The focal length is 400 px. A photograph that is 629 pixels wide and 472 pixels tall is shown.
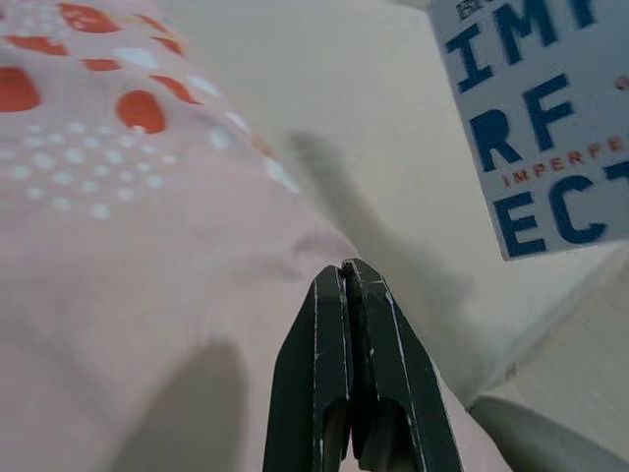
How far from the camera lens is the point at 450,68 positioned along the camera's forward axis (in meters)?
0.299

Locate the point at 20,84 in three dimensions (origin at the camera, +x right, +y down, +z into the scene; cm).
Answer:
(-13.6, -7.0, 18.3)

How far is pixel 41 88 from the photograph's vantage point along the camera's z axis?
0.185 m

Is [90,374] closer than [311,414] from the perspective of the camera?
No

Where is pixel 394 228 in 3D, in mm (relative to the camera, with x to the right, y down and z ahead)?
(67, -5, 337)

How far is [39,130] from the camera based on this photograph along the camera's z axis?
0.553 feet

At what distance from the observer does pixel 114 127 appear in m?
0.181

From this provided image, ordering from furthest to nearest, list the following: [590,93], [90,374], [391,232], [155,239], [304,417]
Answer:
[391,232]
[590,93]
[155,239]
[90,374]
[304,417]

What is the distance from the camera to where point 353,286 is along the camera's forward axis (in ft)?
0.286

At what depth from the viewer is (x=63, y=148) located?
16.6cm

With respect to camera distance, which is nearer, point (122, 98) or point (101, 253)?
point (101, 253)

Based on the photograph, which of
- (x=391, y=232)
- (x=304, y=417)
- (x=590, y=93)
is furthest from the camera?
(x=391, y=232)

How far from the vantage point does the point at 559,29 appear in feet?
0.806

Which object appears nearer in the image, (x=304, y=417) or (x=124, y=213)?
(x=304, y=417)

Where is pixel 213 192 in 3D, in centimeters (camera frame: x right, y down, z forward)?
(-4.5, -1.9, 17.5)

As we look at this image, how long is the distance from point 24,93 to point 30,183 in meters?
0.059

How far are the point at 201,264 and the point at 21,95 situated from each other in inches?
4.76

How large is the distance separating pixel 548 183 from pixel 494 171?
3.9 centimetres

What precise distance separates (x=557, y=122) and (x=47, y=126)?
0.289 meters

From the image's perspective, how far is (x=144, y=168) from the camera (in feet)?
0.560

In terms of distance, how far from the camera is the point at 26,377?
10.8cm

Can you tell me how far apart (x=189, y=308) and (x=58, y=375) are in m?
0.040

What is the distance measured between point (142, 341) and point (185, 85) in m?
0.158
